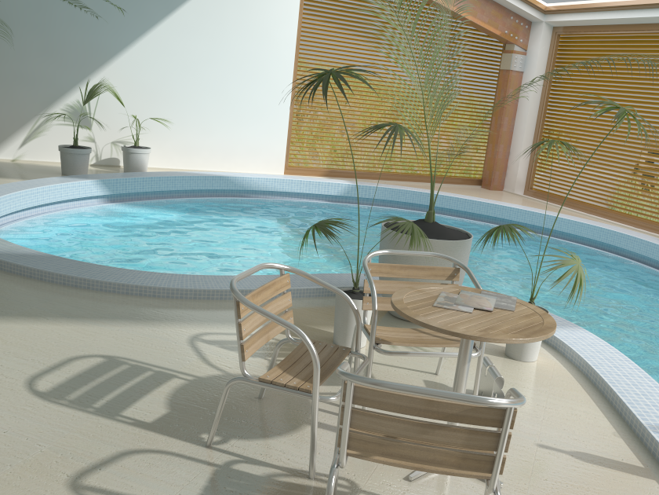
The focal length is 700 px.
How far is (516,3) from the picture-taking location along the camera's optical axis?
11.8m

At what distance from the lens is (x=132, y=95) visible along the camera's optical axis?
34.1ft

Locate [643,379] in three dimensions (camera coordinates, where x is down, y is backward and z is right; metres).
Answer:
(0.79, -4.11, 1.90)

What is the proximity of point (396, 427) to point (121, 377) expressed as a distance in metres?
1.90

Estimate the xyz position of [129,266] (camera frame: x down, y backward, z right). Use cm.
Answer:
(18, -645, -183)

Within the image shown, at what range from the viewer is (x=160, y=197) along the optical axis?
9.85 metres

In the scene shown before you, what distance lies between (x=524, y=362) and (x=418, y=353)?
1314 mm

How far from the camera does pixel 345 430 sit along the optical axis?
7.28 ft

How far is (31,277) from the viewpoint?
499cm

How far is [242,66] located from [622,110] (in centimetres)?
793

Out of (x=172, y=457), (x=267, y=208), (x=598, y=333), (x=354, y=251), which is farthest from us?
(x=267, y=208)

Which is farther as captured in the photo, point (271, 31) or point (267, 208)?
point (271, 31)

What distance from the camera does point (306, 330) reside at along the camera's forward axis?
456 cm

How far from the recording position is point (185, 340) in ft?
13.7

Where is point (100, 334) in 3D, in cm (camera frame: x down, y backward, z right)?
(51, -412, -134)

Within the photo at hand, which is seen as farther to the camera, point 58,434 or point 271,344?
point 271,344

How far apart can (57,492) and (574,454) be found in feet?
7.49

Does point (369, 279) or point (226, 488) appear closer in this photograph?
point (226, 488)

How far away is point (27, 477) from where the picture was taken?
2.67 metres

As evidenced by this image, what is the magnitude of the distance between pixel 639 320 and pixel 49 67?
826 cm

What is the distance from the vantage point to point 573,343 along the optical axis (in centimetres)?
461

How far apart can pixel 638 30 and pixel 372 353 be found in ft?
30.3

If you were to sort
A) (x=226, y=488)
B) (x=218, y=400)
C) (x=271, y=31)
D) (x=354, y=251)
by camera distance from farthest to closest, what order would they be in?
1. (x=271, y=31)
2. (x=354, y=251)
3. (x=218, y=400)
4. (x=226, y=488)
